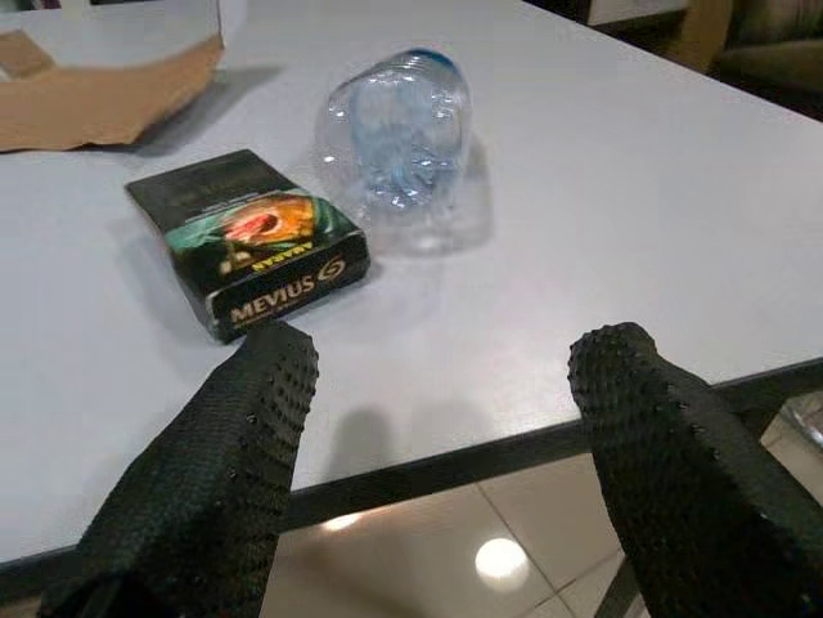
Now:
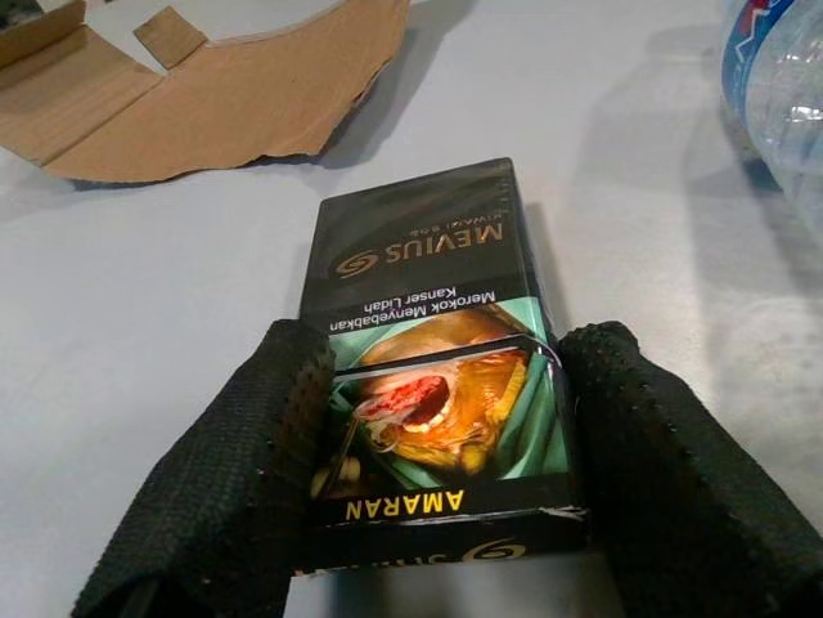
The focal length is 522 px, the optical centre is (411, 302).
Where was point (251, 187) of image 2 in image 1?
[77, 161]
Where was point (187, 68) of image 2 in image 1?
[31, 79]
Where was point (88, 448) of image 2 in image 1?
out of view
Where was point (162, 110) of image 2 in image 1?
[0, 105]
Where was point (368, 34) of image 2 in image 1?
[188, 77]
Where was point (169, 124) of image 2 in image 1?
[6, 115]
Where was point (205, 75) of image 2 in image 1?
[46, 87]
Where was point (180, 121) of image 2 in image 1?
[18, 115]
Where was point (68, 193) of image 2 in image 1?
out of view
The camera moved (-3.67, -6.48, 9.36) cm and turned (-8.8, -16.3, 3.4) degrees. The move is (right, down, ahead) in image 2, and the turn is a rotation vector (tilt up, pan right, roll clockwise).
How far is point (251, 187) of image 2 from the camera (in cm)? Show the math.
Same point in image 1: (77, 161)
Lens distortion: small
With the camera's turn undone = (77, 161) rotated by (8.8, 16.3, -3.4) degrees = (239, 110)
Shift in y = 110 - 187 = -77 px
Pixels from centre = 110 - 302 = -192 px
Depth = (focal length × move down - pixels from centre × move ahead) / shift = (522 × (-6.48) - (-192) × 9.36) / (-77) = (-3382.56 - (-1797.12)) / (-77) = -1585.44 / (-77) = 20.6 cm
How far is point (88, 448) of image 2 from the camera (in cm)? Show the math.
Same point in image 1: out of view, so can't triangulate
Depth ≈ 13.7 cm
